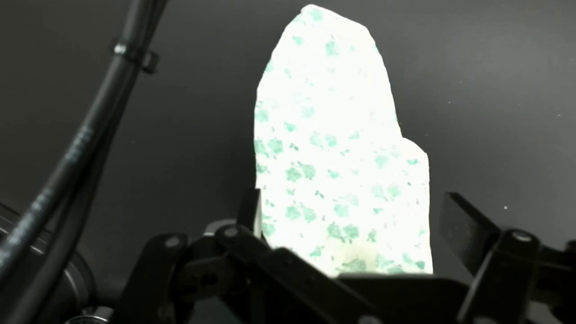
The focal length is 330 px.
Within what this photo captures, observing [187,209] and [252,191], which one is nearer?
[252,191]

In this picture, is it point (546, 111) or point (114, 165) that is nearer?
point (546, 111)

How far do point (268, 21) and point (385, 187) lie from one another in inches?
6.71

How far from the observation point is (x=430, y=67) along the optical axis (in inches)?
10.63

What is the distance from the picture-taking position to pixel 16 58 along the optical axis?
0.31m

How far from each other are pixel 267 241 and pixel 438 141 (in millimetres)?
171

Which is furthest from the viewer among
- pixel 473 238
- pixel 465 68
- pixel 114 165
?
pixel 114 165

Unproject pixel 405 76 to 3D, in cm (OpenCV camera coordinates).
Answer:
(9.6, -7.2, 27.4)

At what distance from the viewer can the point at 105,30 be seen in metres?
0.29

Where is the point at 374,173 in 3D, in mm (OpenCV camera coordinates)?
(72, 8, 280)

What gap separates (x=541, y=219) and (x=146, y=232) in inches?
15.02

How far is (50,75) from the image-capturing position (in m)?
0.31

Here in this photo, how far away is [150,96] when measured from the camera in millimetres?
305

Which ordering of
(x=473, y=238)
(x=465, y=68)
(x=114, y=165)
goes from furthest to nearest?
(x=114, y=165), (x=465, y=68), (x=473, y=238)

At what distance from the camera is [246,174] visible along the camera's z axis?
0.32 m

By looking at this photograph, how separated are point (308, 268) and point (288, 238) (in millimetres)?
199

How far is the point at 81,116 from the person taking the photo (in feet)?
1.05

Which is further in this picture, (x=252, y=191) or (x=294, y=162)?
(x=294, y=162)

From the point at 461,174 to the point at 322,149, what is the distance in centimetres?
12.6

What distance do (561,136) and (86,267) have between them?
1.571ft

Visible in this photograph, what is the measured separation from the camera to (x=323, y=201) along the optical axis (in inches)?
11.16

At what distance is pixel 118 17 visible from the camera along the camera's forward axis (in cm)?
28.8

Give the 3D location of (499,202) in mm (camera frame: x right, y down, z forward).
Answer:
(186, 35, 294)
